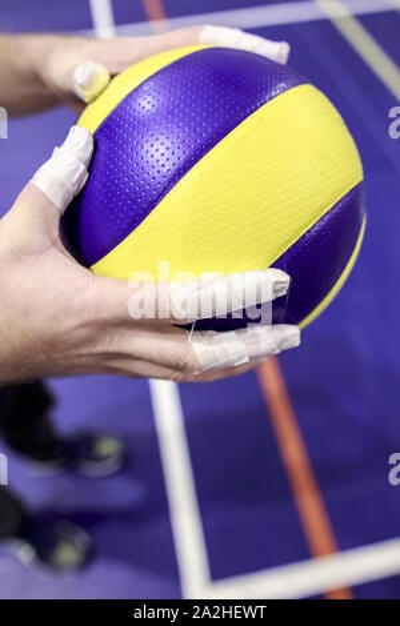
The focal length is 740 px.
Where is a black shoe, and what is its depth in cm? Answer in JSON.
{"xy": [87, 456], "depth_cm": 188.3}
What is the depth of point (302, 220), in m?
1.184
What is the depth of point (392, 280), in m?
2.306
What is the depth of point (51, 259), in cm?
116.1
